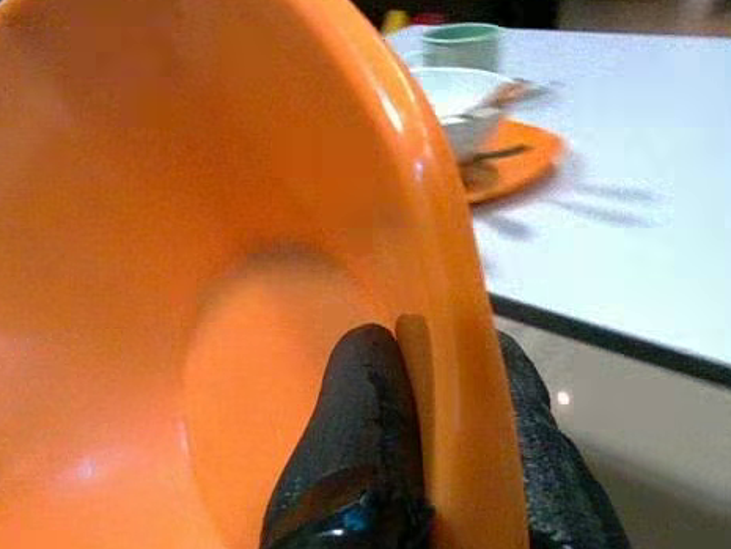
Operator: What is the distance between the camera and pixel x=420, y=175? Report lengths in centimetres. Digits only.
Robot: 6.3
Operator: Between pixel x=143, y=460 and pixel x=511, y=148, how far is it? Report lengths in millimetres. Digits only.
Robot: 457
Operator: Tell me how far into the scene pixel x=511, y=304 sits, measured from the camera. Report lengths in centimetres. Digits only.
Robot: 39.8
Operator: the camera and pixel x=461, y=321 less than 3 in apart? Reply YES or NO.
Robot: YES
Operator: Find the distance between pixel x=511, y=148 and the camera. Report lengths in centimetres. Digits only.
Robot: 56.1
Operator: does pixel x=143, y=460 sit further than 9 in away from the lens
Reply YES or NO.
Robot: NO
